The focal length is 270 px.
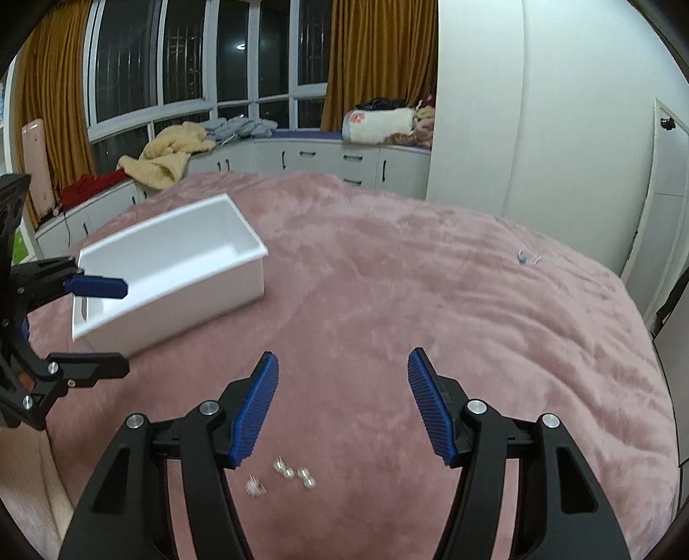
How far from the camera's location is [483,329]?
1.158 feet

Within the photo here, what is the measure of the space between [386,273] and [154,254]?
0.410 metres

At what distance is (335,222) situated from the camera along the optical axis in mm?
576

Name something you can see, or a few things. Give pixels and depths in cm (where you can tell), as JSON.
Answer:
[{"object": "soft pink plush bedspread", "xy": [431, 278], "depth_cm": 44.7}, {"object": "white rectangular plastic tray", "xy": [179, 274]}, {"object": "tiny silver pearl earrings", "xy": [309, 483], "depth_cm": 19.8}]

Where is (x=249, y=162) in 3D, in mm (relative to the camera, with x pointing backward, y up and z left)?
(-1912, 946, 760)

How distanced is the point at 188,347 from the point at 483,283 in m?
0.478

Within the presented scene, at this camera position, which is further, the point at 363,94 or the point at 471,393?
the point at 363,94

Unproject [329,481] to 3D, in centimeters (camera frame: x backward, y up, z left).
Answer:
(-20.1, -19.1, 1.4)

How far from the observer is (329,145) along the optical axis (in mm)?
1633

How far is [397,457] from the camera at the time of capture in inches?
8.69

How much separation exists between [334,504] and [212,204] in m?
0.454

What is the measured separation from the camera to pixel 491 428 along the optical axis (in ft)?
0.203

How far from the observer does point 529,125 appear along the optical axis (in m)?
0.807

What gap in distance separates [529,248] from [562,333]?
0.886 ft

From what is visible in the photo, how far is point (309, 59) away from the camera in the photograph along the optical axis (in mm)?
1854

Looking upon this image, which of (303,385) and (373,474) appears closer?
(373,474)

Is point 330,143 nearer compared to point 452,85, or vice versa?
point 452,85

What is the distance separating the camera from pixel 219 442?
61mm
